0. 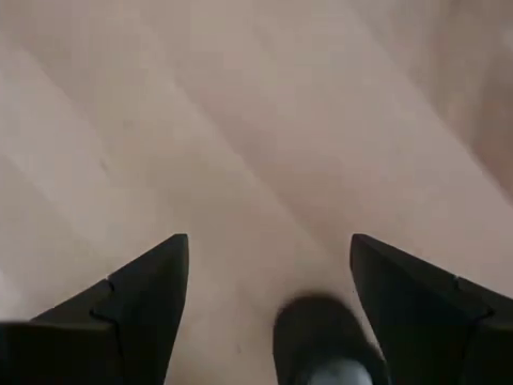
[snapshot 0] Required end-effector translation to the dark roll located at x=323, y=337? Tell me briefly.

Head 2.5 centimetres right, 5.8 centimetres down and 2.4 centimetres forward.

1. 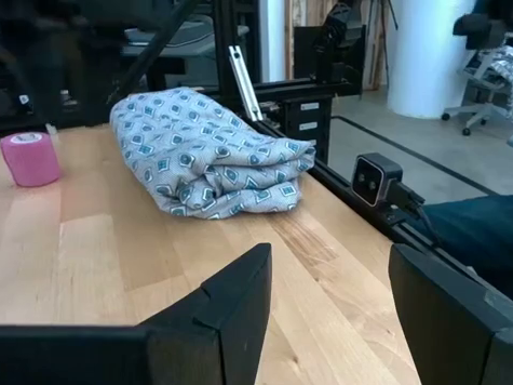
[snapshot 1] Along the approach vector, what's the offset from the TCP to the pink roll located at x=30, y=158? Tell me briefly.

About 28.5 centimetres, forward only.

